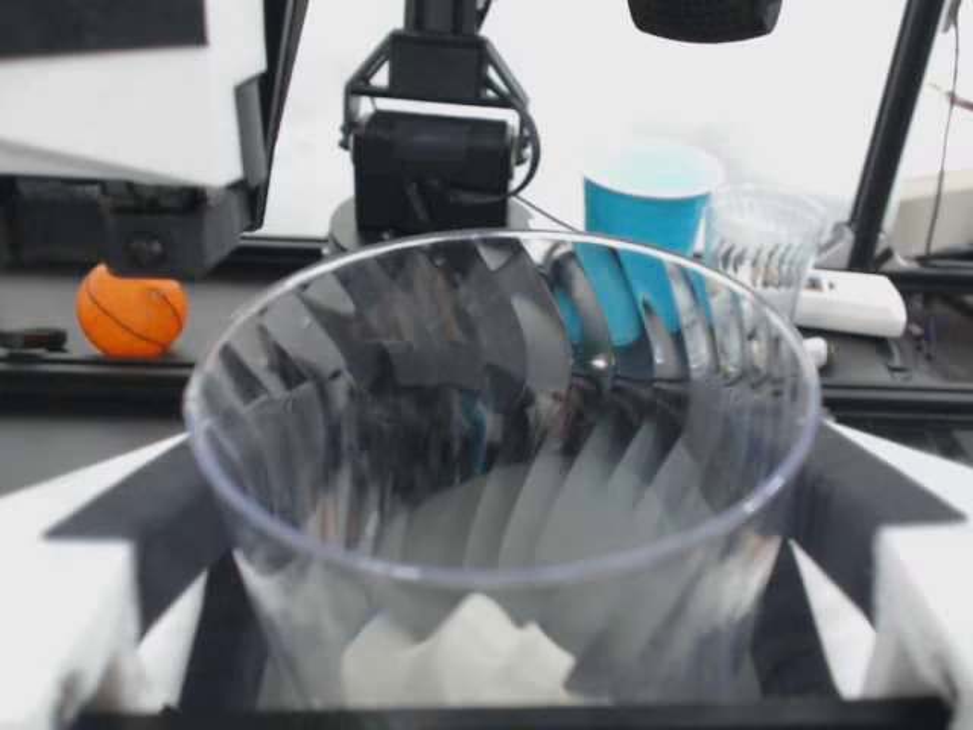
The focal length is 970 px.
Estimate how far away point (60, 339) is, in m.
0.60
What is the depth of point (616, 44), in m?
0.79
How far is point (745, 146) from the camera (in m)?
0.80
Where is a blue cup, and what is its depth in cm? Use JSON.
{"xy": [648, 212], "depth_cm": 59.4}
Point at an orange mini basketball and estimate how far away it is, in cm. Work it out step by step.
Location: (133, 309)
Opposite edges: (76, 304), (186, 327)
Apparent span = √((186 − 76)² + (327 − 304)²) = 112 px
Real span ≈ 6.4 cm
Depth = focal length × real span / apparent span = 970 × 6.4 / 112 = 55.4 cm
